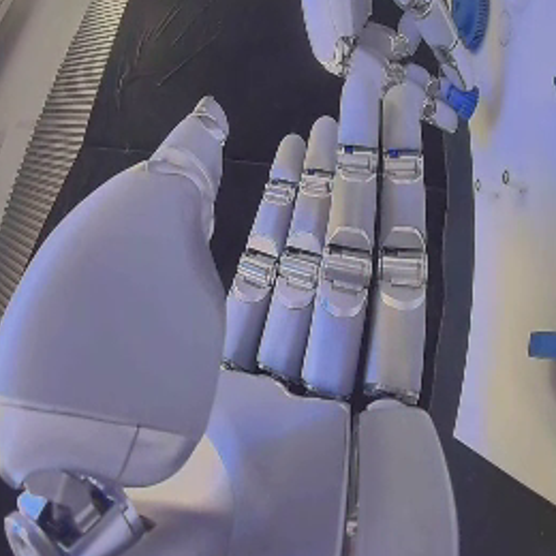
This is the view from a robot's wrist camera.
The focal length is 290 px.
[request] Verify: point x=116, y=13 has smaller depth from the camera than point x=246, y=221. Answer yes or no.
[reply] No.
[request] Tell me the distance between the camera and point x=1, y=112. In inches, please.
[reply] 40.4 in.
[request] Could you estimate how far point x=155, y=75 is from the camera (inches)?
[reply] 35.8 in.
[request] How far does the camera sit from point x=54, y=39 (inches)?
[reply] 44.3 in.
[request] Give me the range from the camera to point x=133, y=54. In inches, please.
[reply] 37.4 in.
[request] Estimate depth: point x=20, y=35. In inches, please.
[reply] 40.3 in.
